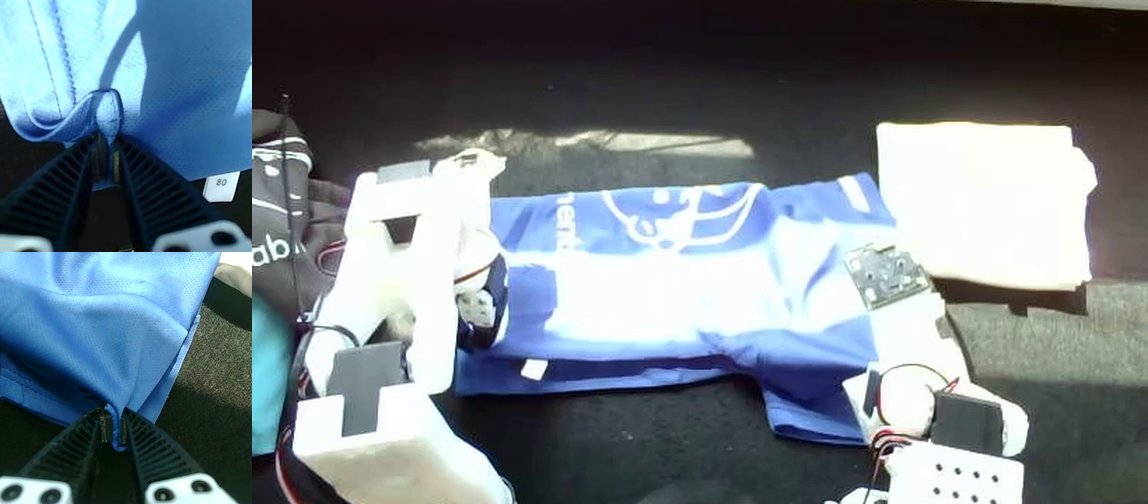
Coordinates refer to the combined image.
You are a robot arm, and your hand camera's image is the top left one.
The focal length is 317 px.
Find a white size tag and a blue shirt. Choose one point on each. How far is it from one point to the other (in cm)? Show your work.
White size tag: pixel (221, 185), depth ~ 16.9 cm
Blue shirt: pixel (199, 38), depth ~ 11.3 cm
Difference in the image plane ~ 7.1 cm
Depth difference = 16.9 - 11.3 = 5.6 cm
Straight-line distance = sqrt(difference in the image plane**2 + depth difference**2) = sqrt(7.1**2 + 5.6**2) = 9.0 cm
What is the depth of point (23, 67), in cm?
11.1
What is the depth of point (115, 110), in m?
0.122
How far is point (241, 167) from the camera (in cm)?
15.2
